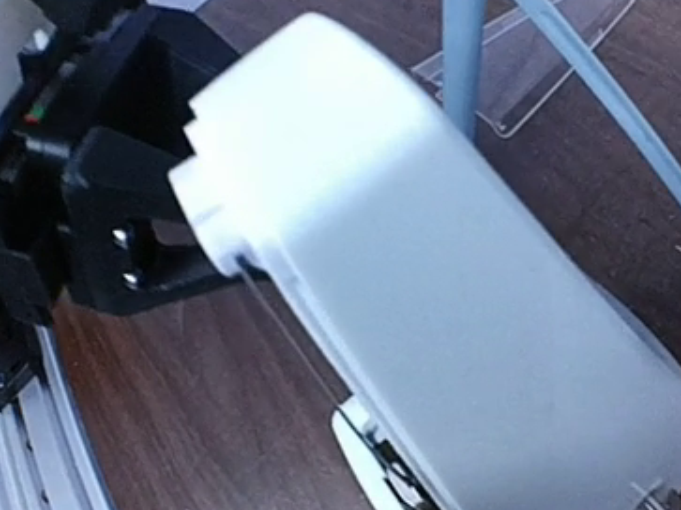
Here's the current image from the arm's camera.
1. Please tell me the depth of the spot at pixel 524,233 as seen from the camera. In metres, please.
about 0.08 metres
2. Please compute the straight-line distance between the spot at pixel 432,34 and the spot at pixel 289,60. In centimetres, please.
about 33 centimetres
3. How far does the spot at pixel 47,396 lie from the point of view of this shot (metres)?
about 0.37 metres
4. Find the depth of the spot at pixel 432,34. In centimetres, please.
about 39 centimetres
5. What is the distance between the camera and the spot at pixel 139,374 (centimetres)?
about 35 centimetres
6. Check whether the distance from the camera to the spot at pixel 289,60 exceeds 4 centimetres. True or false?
true
